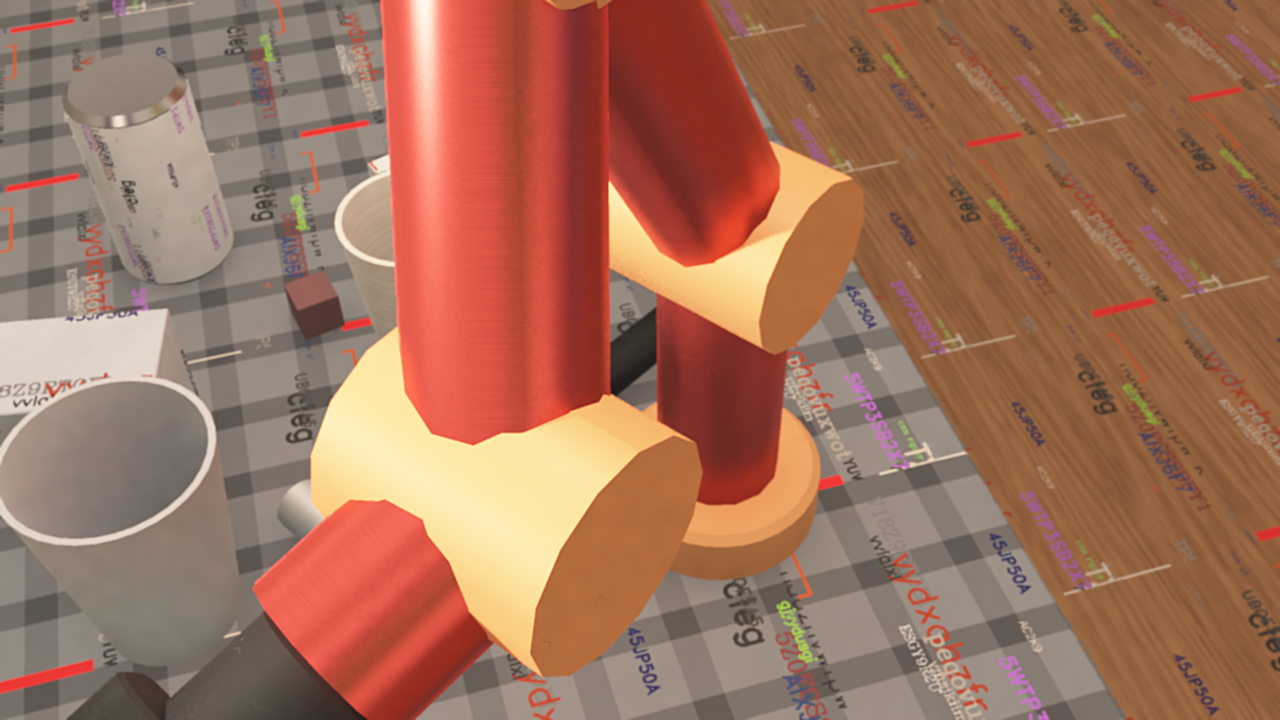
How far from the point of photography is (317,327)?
31.00 inches

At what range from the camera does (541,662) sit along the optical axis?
374mm

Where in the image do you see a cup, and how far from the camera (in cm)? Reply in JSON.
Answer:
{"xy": [118, 484], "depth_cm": 64.7}

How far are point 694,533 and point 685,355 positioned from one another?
101 mm

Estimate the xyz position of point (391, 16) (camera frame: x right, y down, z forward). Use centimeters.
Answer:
(-6.2, -8.6, 34.9)

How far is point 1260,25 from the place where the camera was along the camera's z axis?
211.5 cm

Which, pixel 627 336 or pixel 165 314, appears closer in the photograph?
pixel 165 314

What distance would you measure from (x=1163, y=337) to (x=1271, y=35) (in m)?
0.708

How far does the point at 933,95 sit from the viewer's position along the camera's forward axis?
6.573 feet

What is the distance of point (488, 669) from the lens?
64.2cm

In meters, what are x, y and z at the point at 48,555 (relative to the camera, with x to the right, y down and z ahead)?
(-0.240, 0.079, 0.566)

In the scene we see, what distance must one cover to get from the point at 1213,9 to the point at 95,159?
73.76 inches

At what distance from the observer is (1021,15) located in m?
2.141

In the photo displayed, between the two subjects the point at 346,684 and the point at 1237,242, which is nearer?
the point at 346,684

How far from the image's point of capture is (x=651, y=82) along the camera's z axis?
42.1 centimetres

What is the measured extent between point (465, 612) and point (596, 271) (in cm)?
9.8

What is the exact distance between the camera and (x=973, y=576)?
0.674 metres

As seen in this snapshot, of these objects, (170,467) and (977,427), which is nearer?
(170,467)
